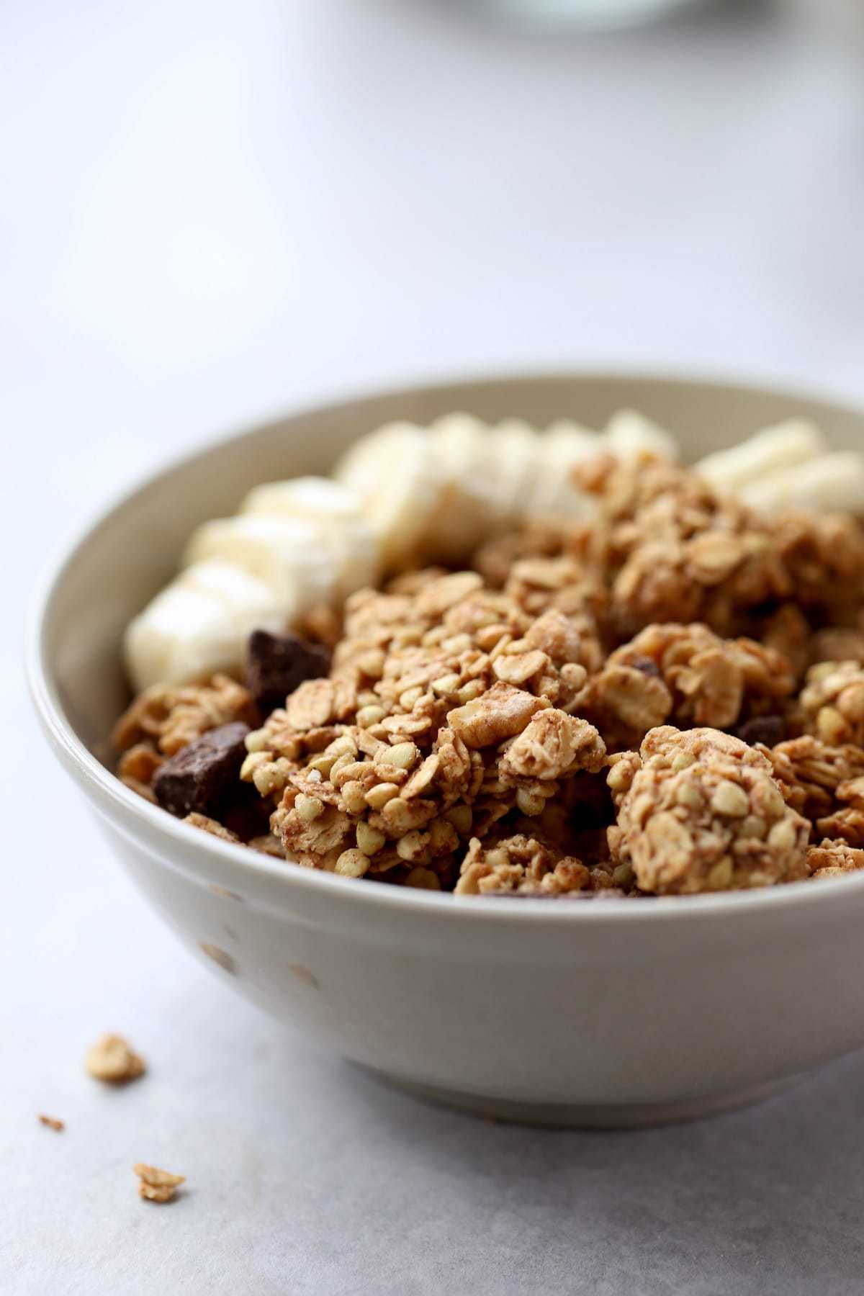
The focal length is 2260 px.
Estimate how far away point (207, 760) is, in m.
0.344
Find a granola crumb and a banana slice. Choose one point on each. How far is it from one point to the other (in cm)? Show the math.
Granola crumb: pixel (706, 818), depth ~ 30.4 cm
Banana slice: pixel (199, 625), depth ~ 38.0 cm
Offset in the image plane ~ 8.1 cm
Depth offset = 38.0 - 30.4 = 7.6 cm
Total distance = sqrt(offset in the image plane**2 + depth offset**2) = sqrt(8.1**2 + 7.6**2) = 11.1 cm
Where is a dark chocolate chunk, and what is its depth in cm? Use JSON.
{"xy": [201, 770], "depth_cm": 34.1}
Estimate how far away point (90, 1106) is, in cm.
35.6
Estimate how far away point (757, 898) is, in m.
0.292
